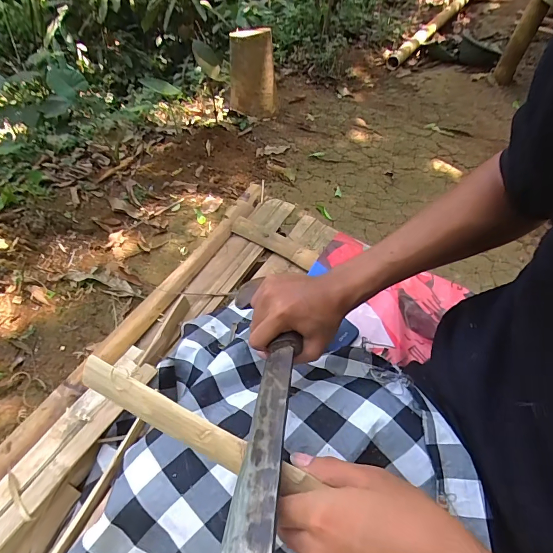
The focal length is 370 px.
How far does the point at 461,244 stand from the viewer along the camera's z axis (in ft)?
1.30

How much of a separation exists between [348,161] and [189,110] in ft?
2.65

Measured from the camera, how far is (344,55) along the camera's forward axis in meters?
2.02

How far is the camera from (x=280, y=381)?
324 mm

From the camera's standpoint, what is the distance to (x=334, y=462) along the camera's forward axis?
0.28 metres

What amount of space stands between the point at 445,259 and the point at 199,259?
0.38 metres

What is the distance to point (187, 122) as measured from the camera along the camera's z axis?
1.73 m

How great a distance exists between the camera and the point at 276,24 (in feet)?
7.88

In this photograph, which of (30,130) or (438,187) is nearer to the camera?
(438,187)

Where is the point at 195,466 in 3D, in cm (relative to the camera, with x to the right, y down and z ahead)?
(-7.4, 17.3, 33.3)

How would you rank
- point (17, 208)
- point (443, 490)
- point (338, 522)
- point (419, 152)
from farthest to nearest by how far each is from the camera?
point (419, 152), point (17, 208), point (443, 490), point (338, 522)

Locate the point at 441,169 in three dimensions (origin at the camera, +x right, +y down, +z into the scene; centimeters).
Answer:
(69.7, -45.3, 154.9)

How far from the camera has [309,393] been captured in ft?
1.27

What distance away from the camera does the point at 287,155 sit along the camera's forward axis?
158.1cm

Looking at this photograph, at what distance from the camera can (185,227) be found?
1.31 meters

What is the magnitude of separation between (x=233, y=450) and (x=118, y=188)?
1.31 meters

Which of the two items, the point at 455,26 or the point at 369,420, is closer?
the point at 369,420

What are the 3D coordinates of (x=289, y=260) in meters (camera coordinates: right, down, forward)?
(0.022, -0.028, 0.631)

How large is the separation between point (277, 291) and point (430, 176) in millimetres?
1386

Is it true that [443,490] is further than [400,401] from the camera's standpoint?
No

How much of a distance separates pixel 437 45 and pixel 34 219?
2119mm

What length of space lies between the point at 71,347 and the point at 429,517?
1.02 m

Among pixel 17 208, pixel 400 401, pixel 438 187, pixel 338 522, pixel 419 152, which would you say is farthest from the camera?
pixel 419 152
